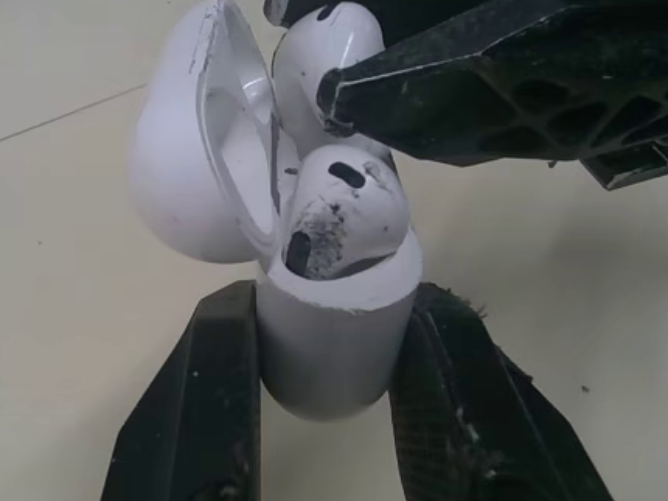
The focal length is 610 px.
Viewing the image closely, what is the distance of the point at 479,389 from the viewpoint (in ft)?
0.222

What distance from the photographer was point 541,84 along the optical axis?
8.6 cm

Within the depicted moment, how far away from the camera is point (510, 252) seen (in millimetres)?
235

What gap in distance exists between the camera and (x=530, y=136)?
0.096 meters

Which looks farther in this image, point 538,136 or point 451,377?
point 538,136

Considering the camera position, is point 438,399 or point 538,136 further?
point 538,136

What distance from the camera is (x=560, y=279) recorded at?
0.227 m

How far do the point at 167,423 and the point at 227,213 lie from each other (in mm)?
24

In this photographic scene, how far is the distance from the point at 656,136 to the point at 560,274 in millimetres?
127

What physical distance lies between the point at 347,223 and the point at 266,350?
0.020 meters

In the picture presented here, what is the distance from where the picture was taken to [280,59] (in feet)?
0.290

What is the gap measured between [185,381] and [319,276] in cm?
1.9

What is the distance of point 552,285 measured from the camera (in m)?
0.223

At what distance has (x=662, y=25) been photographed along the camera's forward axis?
92 mm

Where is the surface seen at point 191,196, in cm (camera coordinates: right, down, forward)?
(-1.6, -0.6, 6.8)

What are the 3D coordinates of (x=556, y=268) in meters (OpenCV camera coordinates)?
(0.081, 0.007, 0.232)

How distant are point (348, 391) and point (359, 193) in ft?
0.084

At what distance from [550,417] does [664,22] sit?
0.062 m

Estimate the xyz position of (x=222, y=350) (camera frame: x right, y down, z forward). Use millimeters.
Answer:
(-13, 11, 68)

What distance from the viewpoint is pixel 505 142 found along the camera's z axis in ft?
0.313
